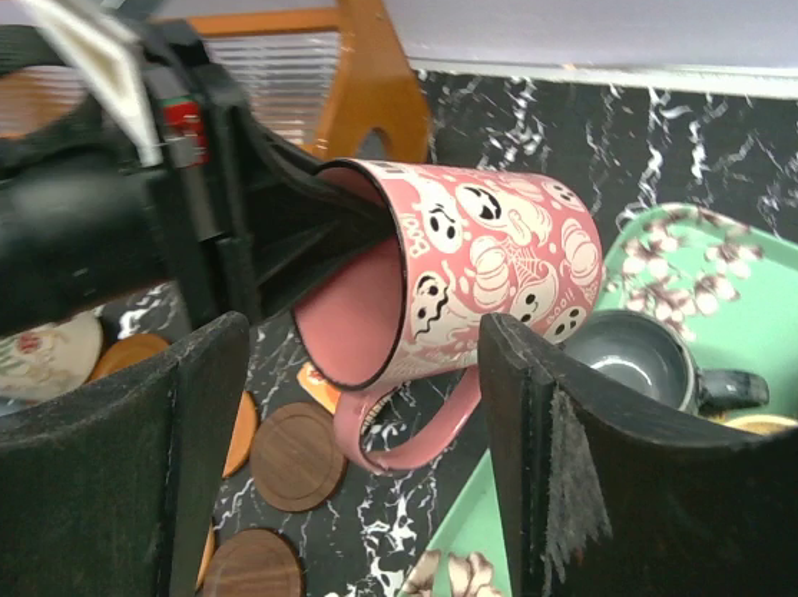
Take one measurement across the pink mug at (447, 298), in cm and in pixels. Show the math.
Real size ≈ 12.0 cm
Endpoints: (433, 456), (459, 168)
Apparent size = √((459 - 433)² + (456 - 168)²) = 289 px
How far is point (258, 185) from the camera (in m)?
0.19
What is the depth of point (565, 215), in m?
0.23
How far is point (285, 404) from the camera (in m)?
0.50
